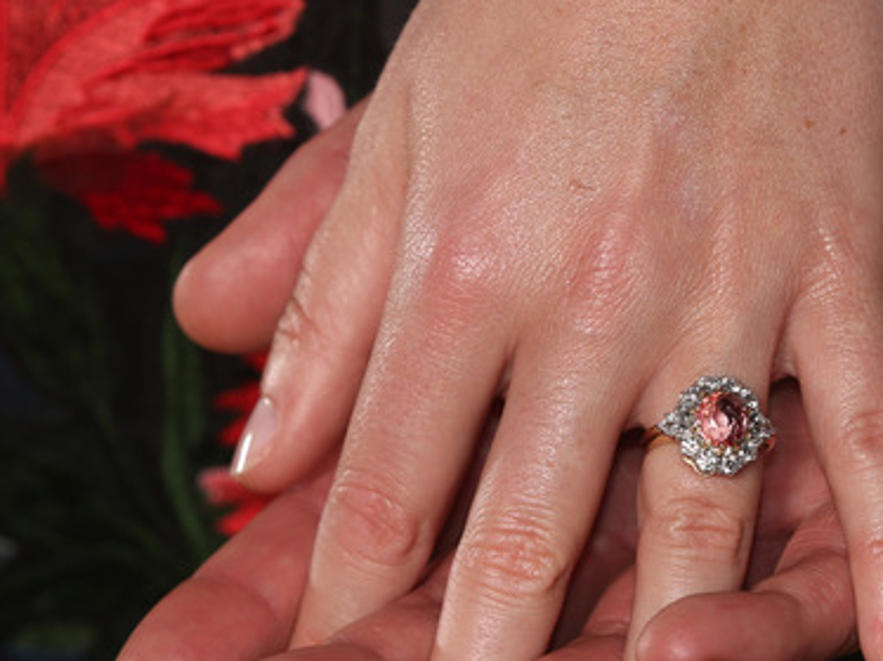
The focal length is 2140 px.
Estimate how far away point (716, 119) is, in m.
0.302
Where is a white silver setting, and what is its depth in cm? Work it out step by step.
Pixel: (704, 433)
Edge pixels: (671, 411), (773, 444)
Size in the image = √((773 − 671)² + (444 − 411)²) = 107 px
Actual size ≈ 1.5 cm
Distance from the camera = focal length × actual size ÷ size in the image = 2140 × 1.5 ÷ 107 = 30.0 cm
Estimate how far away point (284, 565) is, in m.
0.311
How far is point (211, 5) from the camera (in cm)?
32.5
